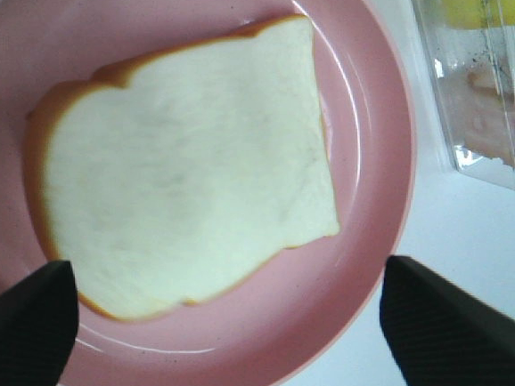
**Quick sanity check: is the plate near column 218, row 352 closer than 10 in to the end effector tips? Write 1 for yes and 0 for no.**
1

